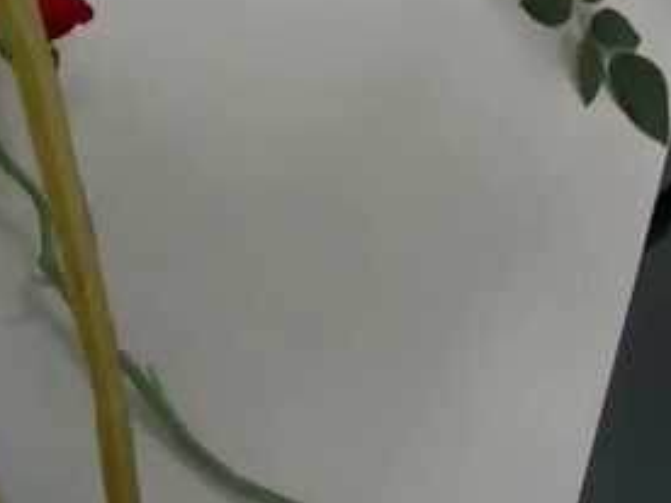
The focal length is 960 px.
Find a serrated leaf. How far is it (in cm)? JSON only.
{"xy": [643, 93], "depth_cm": 68.2}
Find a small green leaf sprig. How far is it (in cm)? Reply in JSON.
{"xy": [606, 49], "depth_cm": 67.7}
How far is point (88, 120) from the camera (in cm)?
38.6
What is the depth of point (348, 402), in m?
0.405
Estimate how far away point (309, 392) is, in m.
0.394
